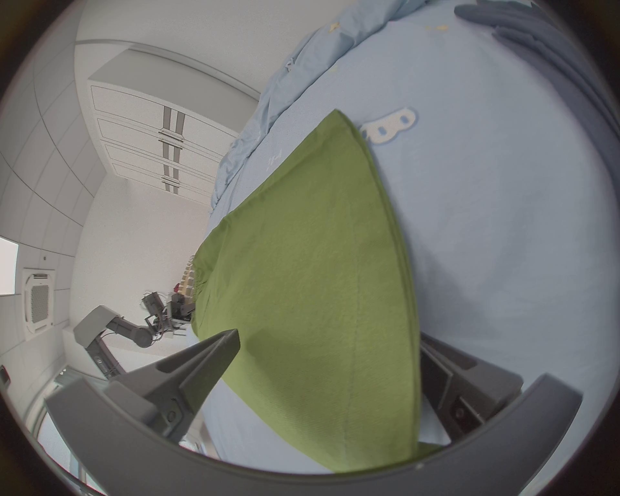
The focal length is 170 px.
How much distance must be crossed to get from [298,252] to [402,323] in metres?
0.083

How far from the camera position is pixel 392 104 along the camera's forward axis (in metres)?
0.105

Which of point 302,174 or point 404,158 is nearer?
point 404,158

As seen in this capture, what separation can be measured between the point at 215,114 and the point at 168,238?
2.370m

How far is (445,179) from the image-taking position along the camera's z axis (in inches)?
2.71

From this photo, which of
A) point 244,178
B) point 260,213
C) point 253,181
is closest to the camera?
point 260,213

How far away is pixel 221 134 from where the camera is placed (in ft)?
3.399

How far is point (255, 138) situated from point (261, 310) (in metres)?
0.569

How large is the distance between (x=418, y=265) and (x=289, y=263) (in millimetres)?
86

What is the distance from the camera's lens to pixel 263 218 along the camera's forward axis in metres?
0.187

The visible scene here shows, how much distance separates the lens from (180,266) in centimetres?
263.0

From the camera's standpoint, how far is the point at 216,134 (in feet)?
3.372

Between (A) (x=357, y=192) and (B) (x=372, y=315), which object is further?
(A) (x=357, y=192)

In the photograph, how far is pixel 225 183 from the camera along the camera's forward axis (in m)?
0.777

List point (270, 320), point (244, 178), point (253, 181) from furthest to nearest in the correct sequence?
1. point (244, 178)
2. point (253, 181)
3. point (270, 320)

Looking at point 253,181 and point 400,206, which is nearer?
point 400,206

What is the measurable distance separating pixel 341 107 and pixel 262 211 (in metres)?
0.164

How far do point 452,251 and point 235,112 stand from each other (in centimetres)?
156.5

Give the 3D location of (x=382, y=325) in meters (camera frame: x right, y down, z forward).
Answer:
(0.032, 0.034, 0.066)

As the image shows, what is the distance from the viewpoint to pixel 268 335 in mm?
109

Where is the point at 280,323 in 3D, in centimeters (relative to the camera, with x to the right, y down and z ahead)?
(-1.9, 5.0, 10.6)

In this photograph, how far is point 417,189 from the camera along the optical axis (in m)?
0.081

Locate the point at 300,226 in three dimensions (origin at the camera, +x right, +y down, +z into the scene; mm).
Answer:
(-7, -18, 135)
